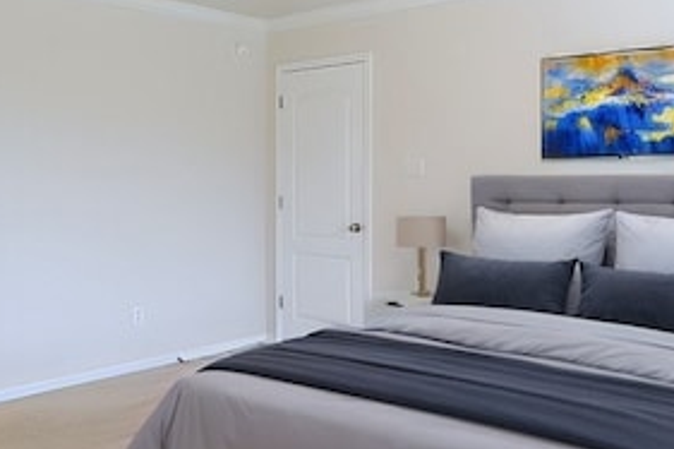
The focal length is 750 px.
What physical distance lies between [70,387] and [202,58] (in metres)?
2.33

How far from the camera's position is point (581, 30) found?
156 inches

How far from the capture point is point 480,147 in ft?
14.7

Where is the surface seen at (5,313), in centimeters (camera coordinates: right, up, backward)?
(-187, -50, -454)

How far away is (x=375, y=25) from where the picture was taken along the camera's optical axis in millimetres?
4968

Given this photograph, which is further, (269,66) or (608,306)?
(269,66)

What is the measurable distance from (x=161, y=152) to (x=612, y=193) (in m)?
2.98

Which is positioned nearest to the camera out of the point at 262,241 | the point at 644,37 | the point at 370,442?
the point at 370,442

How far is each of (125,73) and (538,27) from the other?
263cm

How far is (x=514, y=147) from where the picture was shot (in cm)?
432

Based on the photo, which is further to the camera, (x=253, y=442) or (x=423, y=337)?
(x=423, y=337)

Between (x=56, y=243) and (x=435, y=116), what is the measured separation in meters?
2.44

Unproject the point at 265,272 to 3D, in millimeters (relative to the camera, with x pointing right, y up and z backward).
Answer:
(-529, -360, -5853)

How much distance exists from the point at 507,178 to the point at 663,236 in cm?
112

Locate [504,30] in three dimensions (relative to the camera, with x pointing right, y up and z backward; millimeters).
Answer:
(993, 1142, -4300)

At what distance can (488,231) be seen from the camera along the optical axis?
3.96 meters

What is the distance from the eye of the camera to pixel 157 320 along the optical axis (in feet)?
17.2

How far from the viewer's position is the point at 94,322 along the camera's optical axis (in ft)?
16.2

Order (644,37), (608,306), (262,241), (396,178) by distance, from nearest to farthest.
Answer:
1. (608,306)
2. (644,37)
3. (396,178)
4. (262,241)

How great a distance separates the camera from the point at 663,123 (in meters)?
3.67

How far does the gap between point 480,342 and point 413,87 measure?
2.28 m

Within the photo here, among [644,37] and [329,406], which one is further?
[644,37]

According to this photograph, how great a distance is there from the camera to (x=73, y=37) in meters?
4.73
